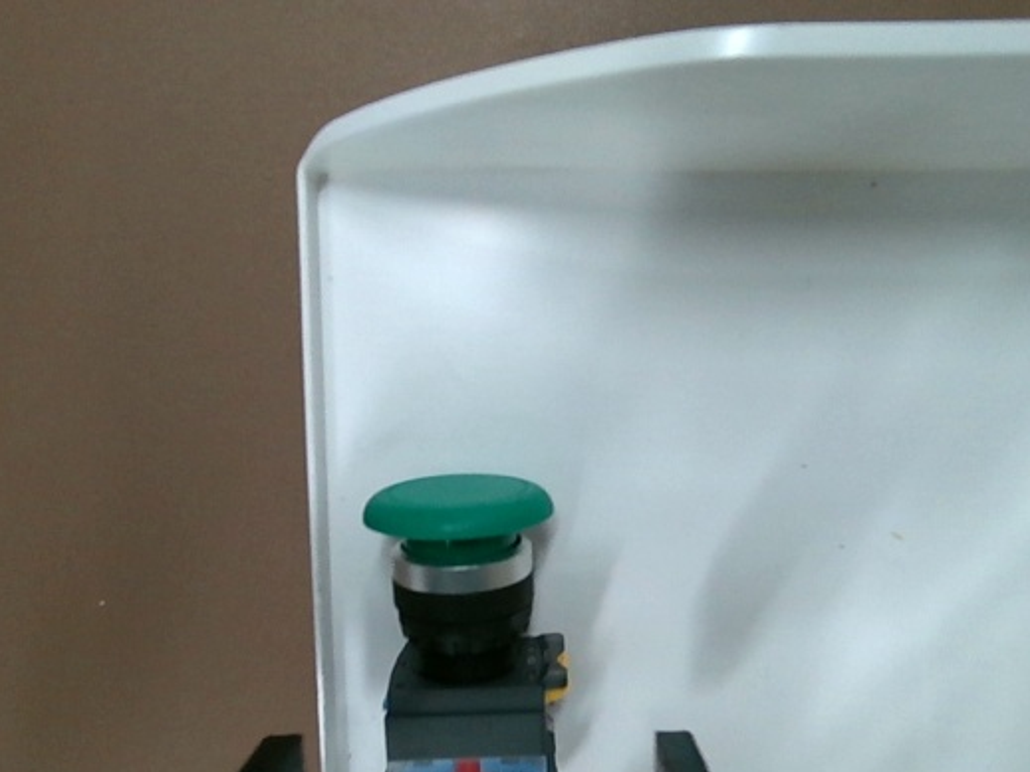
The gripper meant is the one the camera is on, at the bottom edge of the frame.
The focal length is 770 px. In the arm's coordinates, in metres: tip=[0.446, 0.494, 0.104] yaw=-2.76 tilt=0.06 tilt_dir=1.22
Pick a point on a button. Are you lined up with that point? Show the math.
Button: pixel (465, 655)
Spot straight below the gripper: (493, 673)
Error right in the image: about -0.008 m
Error up in the image: about 0.004 m
Image right, in the arm's axes = (cos(yaw), sin(yaw)) = (cos(-2.76), sin(-2.76)) = (-0.928, -0.372)
Image up, in the arm's axes = (-sin(yaw), cos(yaw)) = (0.372, -0.928)
Move = error right * image right + error up * image up = -0.008 * (-0.928, -0.372) + 0.004 * (0.372, -0.928) = (0.009, -0.001) m
Goal = tip + move = (0.446, 0.494) + (0.009, -0.001) = (0.455, 0.493) m
Distance to move = sqrt(0.009^2 + (-0.001)^2) = 0.009 m
Lined up (within 0.02 m)? 0.009 < 0.02, so yes
